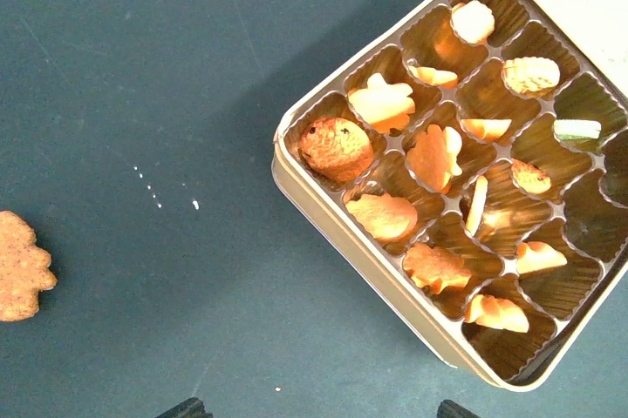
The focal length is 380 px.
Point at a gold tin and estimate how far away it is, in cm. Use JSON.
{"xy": [617, 174], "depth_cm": 24.1}
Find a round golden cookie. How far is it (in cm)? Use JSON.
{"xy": [335, 147], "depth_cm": 20.8}
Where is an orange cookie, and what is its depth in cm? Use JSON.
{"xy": [9, 272], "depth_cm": 19.2}
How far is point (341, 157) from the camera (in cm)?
21.0
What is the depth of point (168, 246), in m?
0.218
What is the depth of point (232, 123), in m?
0.237
